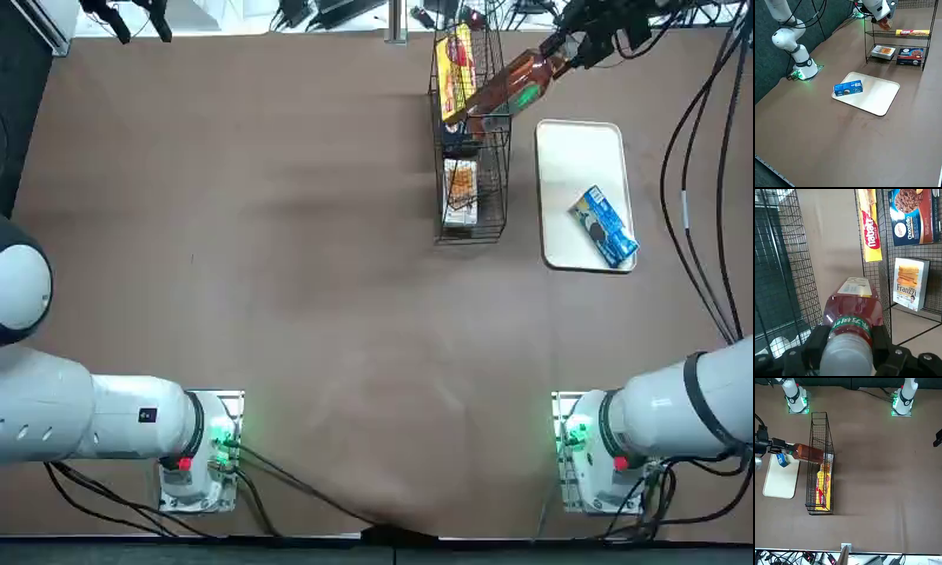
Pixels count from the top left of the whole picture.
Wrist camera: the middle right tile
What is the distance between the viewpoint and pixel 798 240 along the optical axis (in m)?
1.21

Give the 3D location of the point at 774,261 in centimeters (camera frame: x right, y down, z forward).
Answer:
(-71.1, -20.0, 150.5)

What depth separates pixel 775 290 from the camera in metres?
1.58

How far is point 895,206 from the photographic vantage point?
1.331 feet

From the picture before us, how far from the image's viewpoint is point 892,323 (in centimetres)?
62.0

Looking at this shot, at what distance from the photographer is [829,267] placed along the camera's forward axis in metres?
0.94

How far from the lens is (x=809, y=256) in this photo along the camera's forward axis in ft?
3.67

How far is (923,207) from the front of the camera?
1.155 feet

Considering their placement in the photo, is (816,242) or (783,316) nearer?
(816,242)

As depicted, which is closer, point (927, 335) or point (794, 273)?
point (927, 335)

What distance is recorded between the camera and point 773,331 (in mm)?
1659

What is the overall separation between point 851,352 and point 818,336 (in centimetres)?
3.7

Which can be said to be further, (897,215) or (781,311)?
(781,311)

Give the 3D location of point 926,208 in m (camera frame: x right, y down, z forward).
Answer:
(0.188, -0.178, 0.347)

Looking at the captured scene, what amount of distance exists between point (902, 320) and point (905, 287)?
0.17 meters

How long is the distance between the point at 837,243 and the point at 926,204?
0.51 metres

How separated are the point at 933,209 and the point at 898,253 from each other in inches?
7.06
